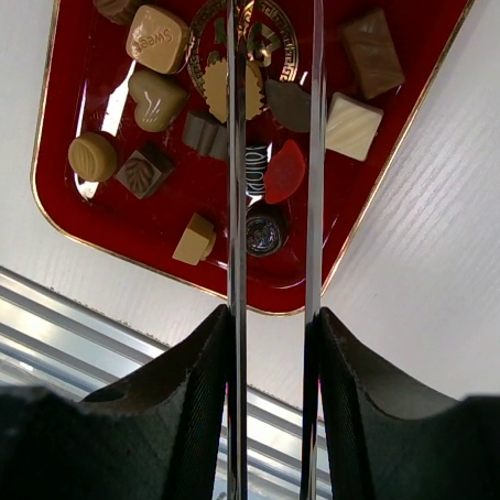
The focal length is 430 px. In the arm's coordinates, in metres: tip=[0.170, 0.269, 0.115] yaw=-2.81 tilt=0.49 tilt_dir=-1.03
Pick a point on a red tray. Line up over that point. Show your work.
Red tray: pixel (85, 93)
Going straight down, the gripper lands at: (295, 228)
Gap right in the image ≈ -0.109 m
Gap up in the image ≈ 0.070 m
Image right, in the arm's axes = (cos(yaw), sin(yaw)) = (cos(-2.81), sin(-2.81)) = (-0.946, -0.326)
Image up, in the arm's axes = (-sin(yaw), cos(yaw)) = (0.326, -0.946)
Move = gap right × image right + gap up × image up = -0.109 × (-0.946, -0.326) + 0.070 × (0.326, -0.946) = (0.126, -0.031) m
Goal = tip + move = (0.170, 0.269) + (0.126, -0.031) = (0.296, 0.238) m
Length of the move = √(0.126² + (-0.031)²) = 0.130 m
Lined up already (within 0.02 m)? 0.130 ≥ 0.02, so no
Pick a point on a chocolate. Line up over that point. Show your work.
Chocolate: pixel (366, 37)
Going straight down, the gripper lands at: (295, 228)
Gap right in the image ≈ 0.030 m
Gap up in the image ≈ 0.093 m
Image right, in the arm's axes = (cos(yaw), sin(yaw)) = (cos(-2.81), sin(-2.81)) = (-0.946, -0.326)
Image up, in the arm's axes = (-sin(yaw), cos(yaw)) = (0.326, -0.946)
Move = gap right × image right + gap up × image up = 0.030 × (-0.946, -0.326) + 0.093 × (0.326, -0.946) = (0.002, -0.098) m
Goal = tip + move = (0.170, 0.269) + (0.002, -0.098) = (0.172, 0.171) m
Length of the move = √(0.002² + (-0.098)²) = 0.098 m
Lined up already (within 0.02 m)? 0.098 ≥ 0.02, so no
